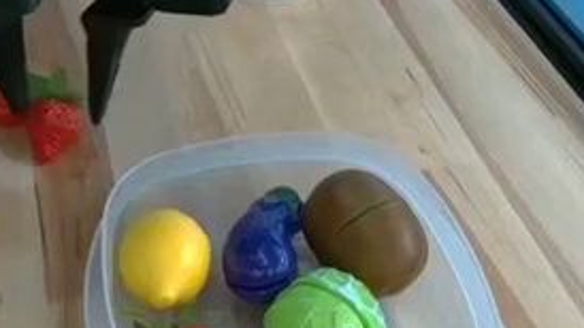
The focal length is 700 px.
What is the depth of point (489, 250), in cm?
38.3
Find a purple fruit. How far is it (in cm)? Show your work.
Position in the image: (258, 252)
Edges: (227, 241), (293, 247)
Size in the image = √((293 − 227)² + (247 − 241)²) = 66 px
Physical size ≈ 3.1 cm
Depth = focal length × physical size ÷ size in the image = 700 × 3.1 ÷ 66 = 32.9 cm
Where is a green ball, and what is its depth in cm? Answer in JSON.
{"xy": [325, 307], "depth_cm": 29.5}
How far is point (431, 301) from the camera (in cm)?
35.7
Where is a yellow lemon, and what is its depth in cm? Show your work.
Position in the image: (163, 246)
Edges: (164, 209), (164, 307)
Size in the image = 307 − 209 = 98 px
Physical size ≈ 4.6 cm
Depth = focal length × physical size ÷ size in the image = 700 × 4.6 ÷ 98 = 32.9 cm
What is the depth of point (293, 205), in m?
0.346
